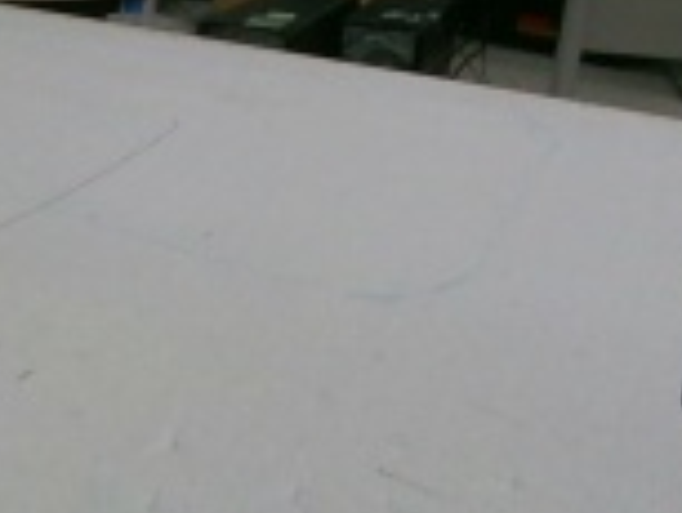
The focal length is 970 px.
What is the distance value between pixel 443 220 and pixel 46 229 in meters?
0.125

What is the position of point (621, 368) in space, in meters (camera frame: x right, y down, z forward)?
(0.065, 0.026, 0.254)

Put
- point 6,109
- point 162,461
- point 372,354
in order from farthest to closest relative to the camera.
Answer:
point 6,109 > point 372,354 > point 162,461

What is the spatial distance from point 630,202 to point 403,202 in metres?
0.074

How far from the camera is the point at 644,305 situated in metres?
0.282

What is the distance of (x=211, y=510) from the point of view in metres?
0.191

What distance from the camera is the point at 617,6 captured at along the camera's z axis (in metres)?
1.799

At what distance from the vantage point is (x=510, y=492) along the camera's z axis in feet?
0.682

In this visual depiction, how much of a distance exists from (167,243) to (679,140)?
214mm

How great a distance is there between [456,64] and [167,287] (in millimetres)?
2445

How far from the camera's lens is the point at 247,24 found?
5.427 feet

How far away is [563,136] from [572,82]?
5.017ft

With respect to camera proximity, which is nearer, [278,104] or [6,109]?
[6,109]

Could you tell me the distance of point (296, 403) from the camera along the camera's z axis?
22.6cm

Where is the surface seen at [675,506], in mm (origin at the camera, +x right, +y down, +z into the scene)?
(63, 48, 211)

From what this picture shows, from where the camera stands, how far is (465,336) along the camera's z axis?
258mm

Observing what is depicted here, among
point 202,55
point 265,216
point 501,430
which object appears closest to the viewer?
point 501,430

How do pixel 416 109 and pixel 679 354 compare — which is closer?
pixel 679 354

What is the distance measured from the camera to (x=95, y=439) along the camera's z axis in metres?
0.205

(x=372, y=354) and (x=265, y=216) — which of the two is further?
(x=265, y=216)

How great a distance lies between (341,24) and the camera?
1802 millimetres

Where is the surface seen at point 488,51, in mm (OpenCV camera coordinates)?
(393, -571, 2802)

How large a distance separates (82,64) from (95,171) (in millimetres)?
129
